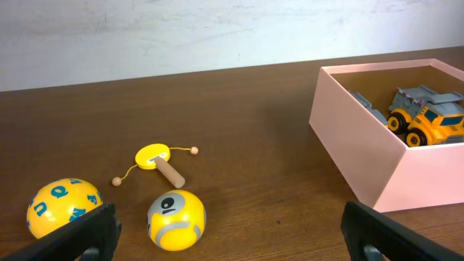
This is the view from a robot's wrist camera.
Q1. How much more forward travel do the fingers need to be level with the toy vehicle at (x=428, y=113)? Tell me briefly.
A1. The toy vehicle at (x=428, y=113): 23.1 cm.

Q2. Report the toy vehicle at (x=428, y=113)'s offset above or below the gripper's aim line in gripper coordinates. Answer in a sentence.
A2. The gripper should go 4.8 cm down.

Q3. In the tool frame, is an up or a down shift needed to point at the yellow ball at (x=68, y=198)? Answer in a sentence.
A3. Move down.

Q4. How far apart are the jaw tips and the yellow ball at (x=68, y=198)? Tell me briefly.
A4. About 20.5 cm straight-line.

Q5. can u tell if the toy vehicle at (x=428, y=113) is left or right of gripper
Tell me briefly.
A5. From what I can see, right.

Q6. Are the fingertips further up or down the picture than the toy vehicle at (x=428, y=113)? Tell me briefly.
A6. The fingertips are further down in the picture.

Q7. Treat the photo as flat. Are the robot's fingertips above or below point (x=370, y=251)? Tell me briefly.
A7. In the photo, the robot's fingertips are above point (x=370, y=251).

